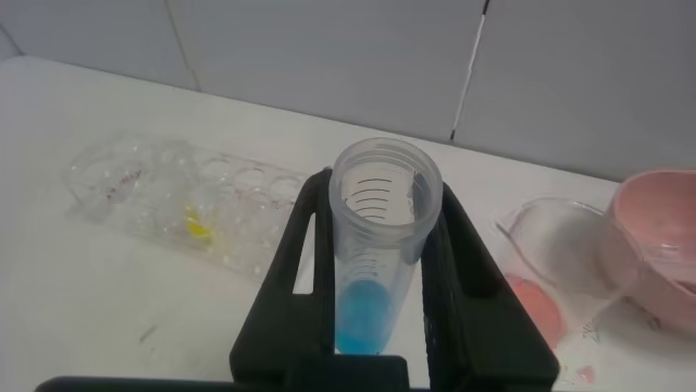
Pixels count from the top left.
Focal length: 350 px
distance camera pixel (x=191, y=52)
Give it in centimetres. Answer in a sentence.
As far as I can tell, pixel (x=191, y=52) is 50.8 centimetres from the camera.
distance camera the container at (x=541, y=267)
Give it in centimetres. Answer in a sentence.
As far as I can tell, the container at (x=541, y=267) is 33.6 centimetres from the camera.
distance camera pixel (x=187, y=88)
Give it in centimetres. Answer in a sentence.
As far as I can tell, pixel (x=187, y=88) is 56.2 centimetres from the camera.
